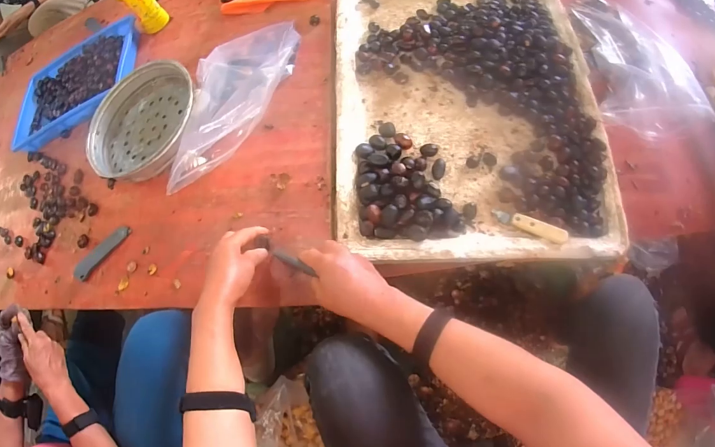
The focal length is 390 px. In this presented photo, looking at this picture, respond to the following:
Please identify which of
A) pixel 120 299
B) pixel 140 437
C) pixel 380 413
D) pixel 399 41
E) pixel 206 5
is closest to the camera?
pixel 380 413

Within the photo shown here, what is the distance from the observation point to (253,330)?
33.87 inches

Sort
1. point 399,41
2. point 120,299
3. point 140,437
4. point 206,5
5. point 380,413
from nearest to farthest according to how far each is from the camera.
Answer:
point 380,413, point 140,437, point 120,299, point 399,41, point 206,5

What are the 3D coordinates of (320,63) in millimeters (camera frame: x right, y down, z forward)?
(-62, -283, 647)

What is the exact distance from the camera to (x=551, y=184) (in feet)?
1.748

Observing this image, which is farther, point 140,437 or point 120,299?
point 120,299

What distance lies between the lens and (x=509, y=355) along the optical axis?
0.325 metres

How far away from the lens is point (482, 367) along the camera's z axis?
333mm

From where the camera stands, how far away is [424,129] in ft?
1.980

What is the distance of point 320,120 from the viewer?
2.006 ft

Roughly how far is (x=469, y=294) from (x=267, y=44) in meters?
0.694

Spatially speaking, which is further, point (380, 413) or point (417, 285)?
point (417, 285)

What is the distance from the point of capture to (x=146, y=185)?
24.43 inches

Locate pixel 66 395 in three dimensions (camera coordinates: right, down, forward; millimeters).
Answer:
(-459, 248, 442)

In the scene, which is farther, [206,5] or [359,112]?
[206,5]

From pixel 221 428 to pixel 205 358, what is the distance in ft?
0.299

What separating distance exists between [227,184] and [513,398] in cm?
50.9

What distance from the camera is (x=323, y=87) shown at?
63.5 centimetres

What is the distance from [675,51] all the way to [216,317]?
0.937 metres

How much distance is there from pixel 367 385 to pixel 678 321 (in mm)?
991

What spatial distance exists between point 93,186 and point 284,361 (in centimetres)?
60.3

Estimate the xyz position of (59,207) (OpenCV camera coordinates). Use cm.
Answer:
(-60.9, -5.9, 63.8)

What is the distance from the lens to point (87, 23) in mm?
856
